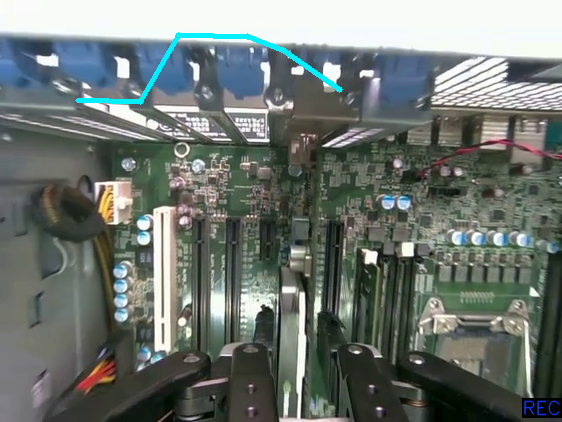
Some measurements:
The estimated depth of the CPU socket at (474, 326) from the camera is 22.2 cm.
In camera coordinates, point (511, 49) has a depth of 6.0 cm.
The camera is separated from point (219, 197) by 21.1 cm.
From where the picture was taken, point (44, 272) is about 16.0 cm away.
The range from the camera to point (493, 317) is 22.2 cm.
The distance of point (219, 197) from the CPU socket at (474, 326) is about 18.3 cm.
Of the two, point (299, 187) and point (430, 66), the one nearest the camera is point (430, 66).
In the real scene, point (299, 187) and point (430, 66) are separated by 12.7 cm, point to point.
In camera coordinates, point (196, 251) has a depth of 21.3 cm.
